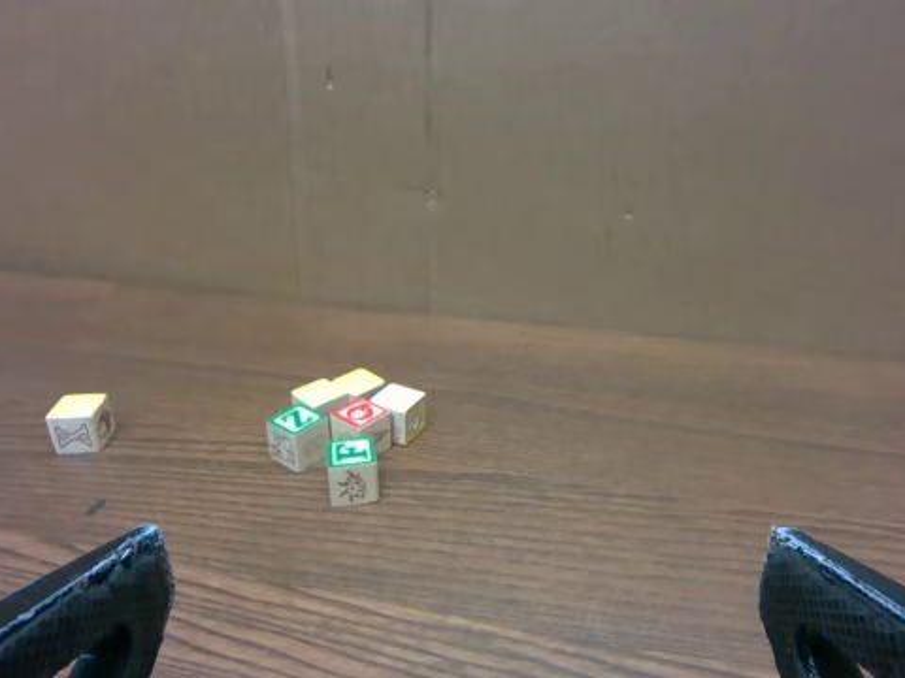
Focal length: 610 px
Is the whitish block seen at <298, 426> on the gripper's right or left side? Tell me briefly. My answer: left.
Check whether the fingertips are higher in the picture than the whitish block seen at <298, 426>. No.
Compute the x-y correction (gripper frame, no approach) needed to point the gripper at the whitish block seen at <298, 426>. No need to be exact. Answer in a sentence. The gripper should go 11 centimetres to the left and 15 centimetres down.
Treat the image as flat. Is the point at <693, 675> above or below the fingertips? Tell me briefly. In the image, the point at <693, 675> is below the fingertips.
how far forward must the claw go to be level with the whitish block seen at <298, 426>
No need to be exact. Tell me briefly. Close to 27 centimetres.
